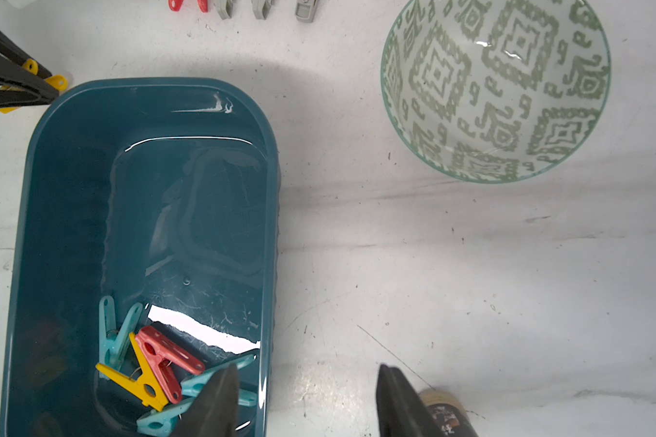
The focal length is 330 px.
Relative to the gripper, is the light-blue clothespin at [156, 425] on the left?
Yep.
which direction should the robot hand go, and how much, to face the yellow clothespin at [143, 388] straight on
Slide 0.12 m to the left and 0.14 m down.
I'm aiming for the light blue clothespin at [114, 346]: left or right from here?
The answer is left.
Tell me whether the jaws would still fall short of the light blue clothespin at [114, 346] once pushed 0.2 m along their axis.
Nope.
Report the light-blue clothespin at [156, 425]'s offset above or below the gripper's aim line in the tool frame.
0.16 m down in the tool frame.
Forward distance along the gripper's axis, fingertips to the light-blue clothespin at [156, 425]?
Something like 0.08 m.
